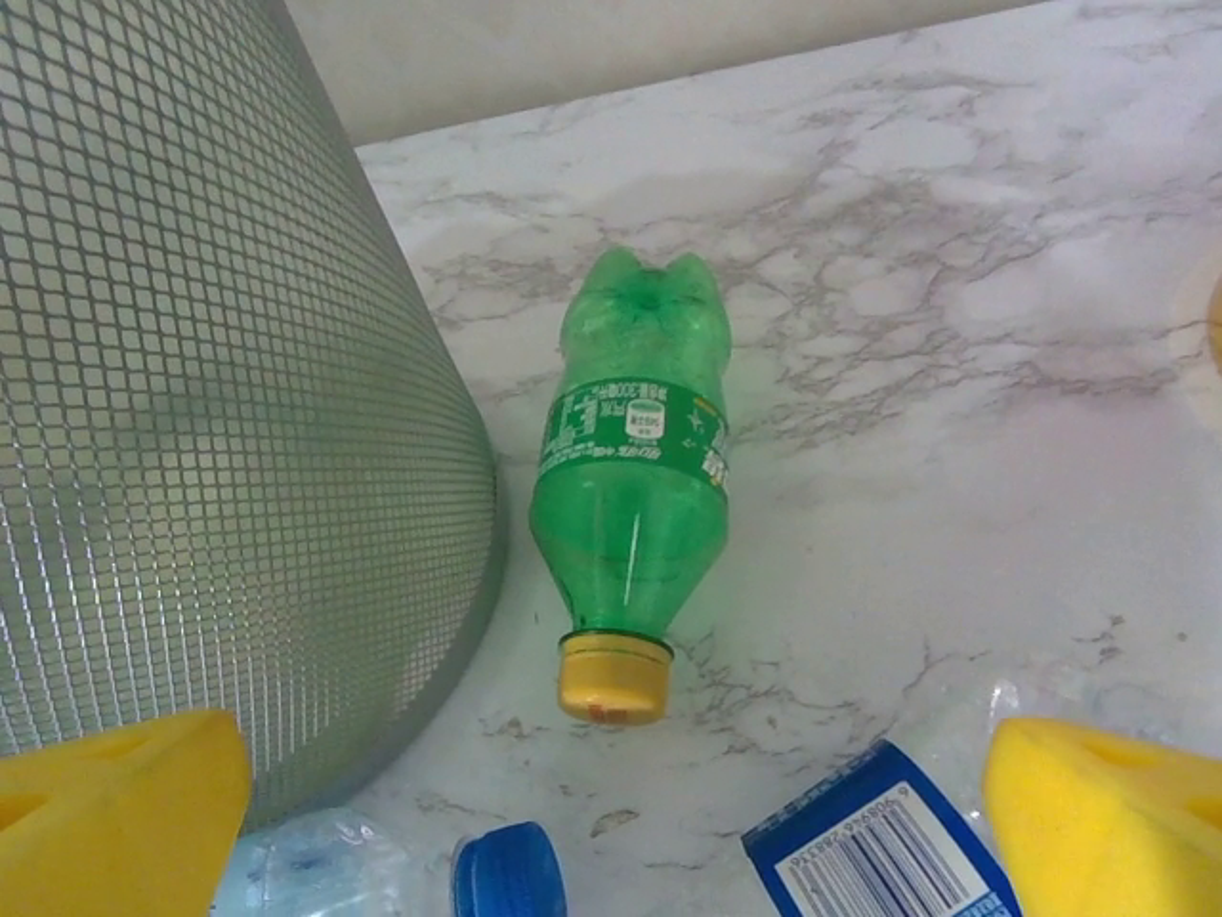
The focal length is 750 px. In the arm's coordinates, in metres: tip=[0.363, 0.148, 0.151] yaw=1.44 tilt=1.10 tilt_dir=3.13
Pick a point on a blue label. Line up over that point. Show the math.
Blue label: at (871, 845)
Going straight down, the gripper lands at: (732, 903)
Error right in the picture ≈ 0.035 m
Error up in the picture ≈ 0.003 m
Picture right, in the arm's axes = (cos(yaw), sin(yaw)) = (cos(1.44), sin(1.44)) = (0.130, 0.991)
Picture up, in the arm's axes = (-sin(yaw), cos(yaw)) = (-0.991, 0.130)
Move = error right · picture right + error up · picture up = 0.035 · (0.130, 0.991) + 0.003 · (-0.991, 0.130) = (0.002, 0.035) m
Target = tip + move = (0.363, 0.148) + (0.002, 0.035) = (0.365, 0.183) m
Distance to move = √(0.002² + 0.035²) = 0.035 m
Already lined up (within 0.02 m)? 0.035 ≥ 0.02, so no
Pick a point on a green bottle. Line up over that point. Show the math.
Green bottle: at (631, 491)
Going straight down, the gripper lands at: (732, 903)
Error right in the picture ≈ -0.013 m
Error up in the picture ≈ 0.094 m
Picture right, in the arm's axes = (cos(yaw), sin(yaw)) = (cos(1.44), sin(1.44)) = (0.130, 0.991)
Picture up, in the arm's axes = (-sin(yaw), cos(yaw)) = (-0.991, 0.130)
Move = error right · picture right + error up · picture up = -0.013 · (0.130, 0.991) + 0.094 · (-0.991, 0.130) = (-0.095, -0.001) m
Target = tip + move = (0.363, 0.148) + (-0.095, -0.001) = (0.268, 0.147) m
Distance to move = √((-0.095)² + (-0.001)²) = 0.095 m
Already lined up (within 0.02 m)? 0.095 ≥ 0.02, so no
